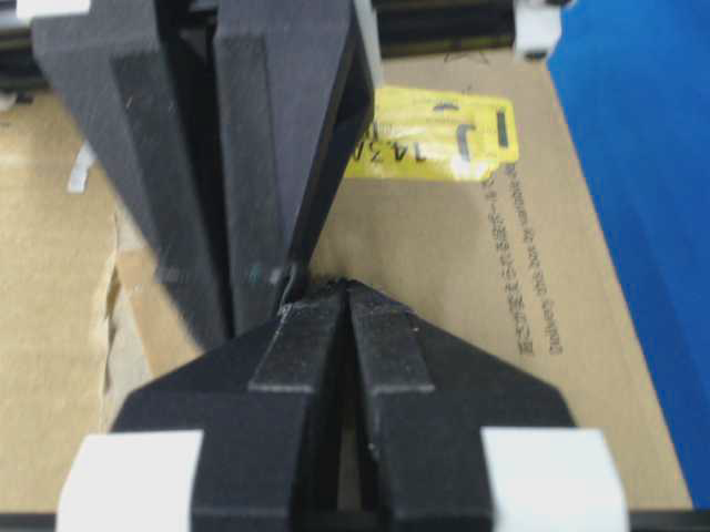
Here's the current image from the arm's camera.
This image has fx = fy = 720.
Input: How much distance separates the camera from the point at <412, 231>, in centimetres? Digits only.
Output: 18
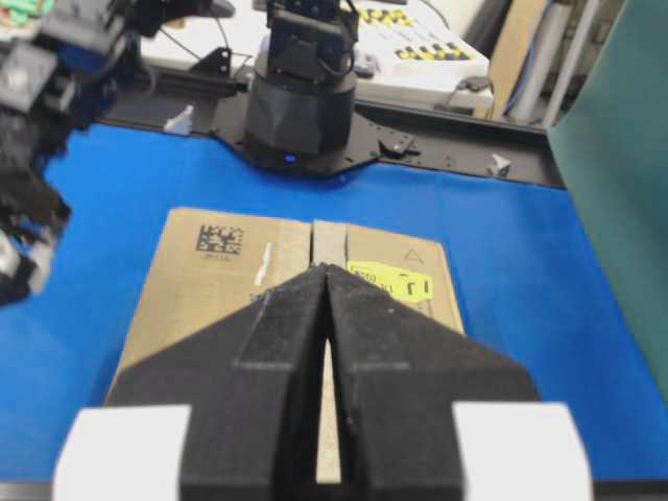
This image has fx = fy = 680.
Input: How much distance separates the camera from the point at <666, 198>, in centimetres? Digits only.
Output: 65
